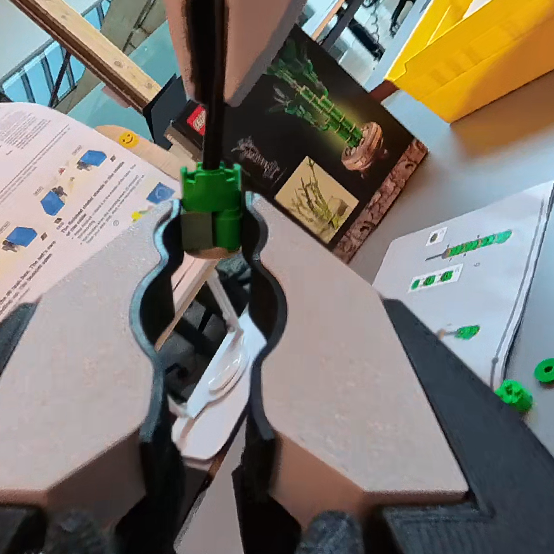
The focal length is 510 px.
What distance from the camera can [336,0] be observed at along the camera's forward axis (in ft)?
9.160

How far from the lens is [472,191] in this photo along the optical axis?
51.4 cm

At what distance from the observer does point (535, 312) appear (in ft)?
1.173

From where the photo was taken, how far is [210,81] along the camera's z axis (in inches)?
4.84

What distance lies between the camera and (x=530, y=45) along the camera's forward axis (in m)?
0.531

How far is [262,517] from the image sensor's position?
405mm

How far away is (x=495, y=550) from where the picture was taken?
0.063m
